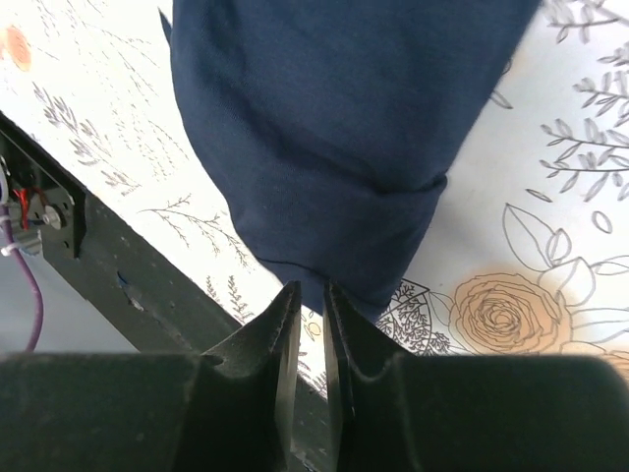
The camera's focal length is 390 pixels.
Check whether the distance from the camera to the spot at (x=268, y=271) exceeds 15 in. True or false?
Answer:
False.
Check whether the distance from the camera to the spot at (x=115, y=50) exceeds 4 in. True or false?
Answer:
True.
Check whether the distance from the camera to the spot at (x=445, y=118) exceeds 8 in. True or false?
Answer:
False.
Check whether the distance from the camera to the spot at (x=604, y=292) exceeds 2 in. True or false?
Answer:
True.
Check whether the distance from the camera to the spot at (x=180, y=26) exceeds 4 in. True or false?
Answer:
True.
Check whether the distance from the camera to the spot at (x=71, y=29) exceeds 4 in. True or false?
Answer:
True.
